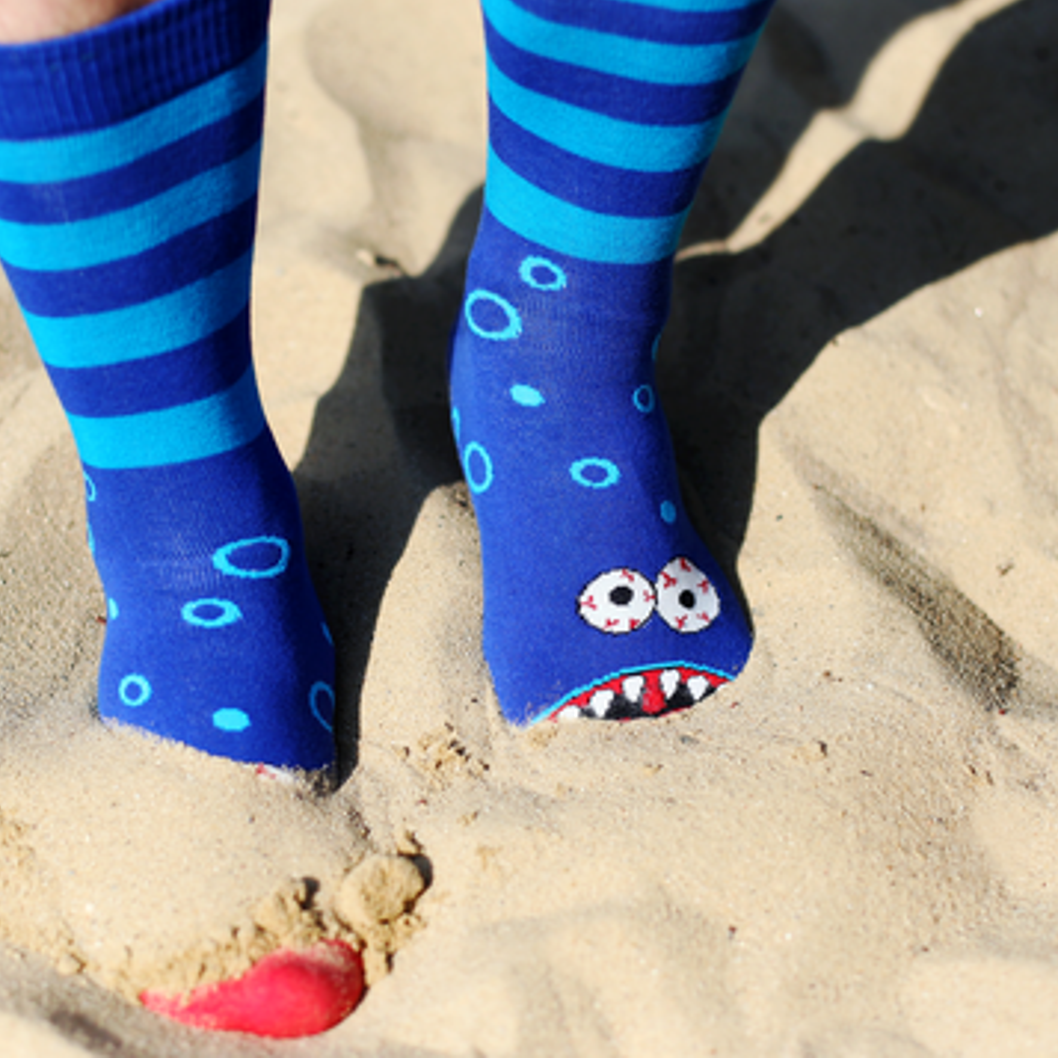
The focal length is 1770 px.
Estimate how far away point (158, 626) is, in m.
0.677
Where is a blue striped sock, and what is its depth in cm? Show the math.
Location: (158, 342)
Endpoints: (93, 34), (241, 757)
Size in the image = sqrt((241 - 93)^2 + (757 - 34)^2) = 738 px
Real size ≈ 25.3 cm
Depth = focal length * real size / size in the image = 1770 * 25.3 / 738 = 60.7 cm
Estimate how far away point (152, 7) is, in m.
0.544
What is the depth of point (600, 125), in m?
0.647
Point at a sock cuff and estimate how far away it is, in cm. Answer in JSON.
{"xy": [99, 54], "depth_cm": 54.0}
